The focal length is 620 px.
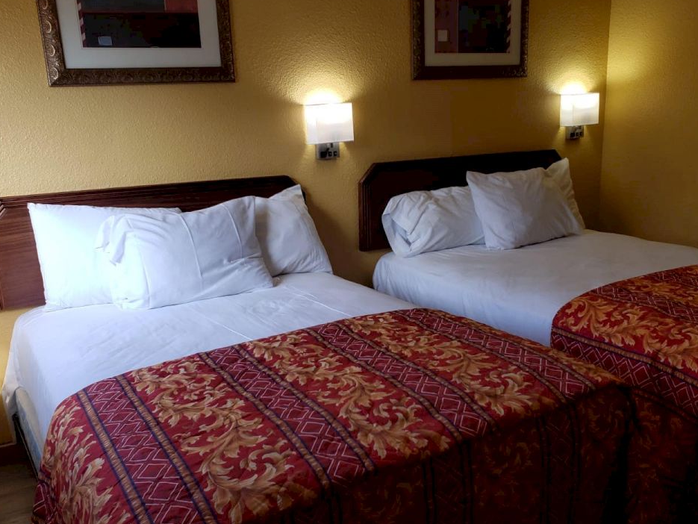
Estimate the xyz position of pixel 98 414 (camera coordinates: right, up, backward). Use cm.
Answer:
(-57, -35, -140)

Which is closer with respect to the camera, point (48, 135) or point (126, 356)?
point (126, 356)

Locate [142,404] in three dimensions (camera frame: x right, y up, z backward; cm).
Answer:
(-48, -33, -143)

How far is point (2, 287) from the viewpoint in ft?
7.76

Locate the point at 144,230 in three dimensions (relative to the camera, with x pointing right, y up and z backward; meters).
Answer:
(-0.75, 0.12, -2.24)

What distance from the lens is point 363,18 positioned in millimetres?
2961

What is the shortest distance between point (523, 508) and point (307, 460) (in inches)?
21.1

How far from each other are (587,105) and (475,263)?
4.81 feet

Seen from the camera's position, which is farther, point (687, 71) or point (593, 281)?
point (687, 71)

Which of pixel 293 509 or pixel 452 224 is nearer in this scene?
pixel 293 509

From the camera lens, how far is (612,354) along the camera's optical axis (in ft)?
6.22

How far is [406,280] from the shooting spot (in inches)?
114

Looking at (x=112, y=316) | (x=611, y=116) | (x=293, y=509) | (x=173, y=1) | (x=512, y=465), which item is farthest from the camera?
(x=611, y=116)

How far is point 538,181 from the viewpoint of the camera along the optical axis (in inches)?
126

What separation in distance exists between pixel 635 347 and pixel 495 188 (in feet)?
4.66

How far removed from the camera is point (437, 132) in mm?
3283

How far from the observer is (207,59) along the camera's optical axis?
2.63 metres

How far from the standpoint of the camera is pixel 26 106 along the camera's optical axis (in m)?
2.34

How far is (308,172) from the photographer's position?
9.73 feet

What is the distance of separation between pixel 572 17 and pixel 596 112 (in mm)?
557

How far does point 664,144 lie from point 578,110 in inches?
20.4

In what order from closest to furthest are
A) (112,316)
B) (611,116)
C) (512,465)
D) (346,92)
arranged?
1. (512,465)
2. (112,316)
3. (346,92)
4. (611,116)

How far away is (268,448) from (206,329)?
2.72 feet
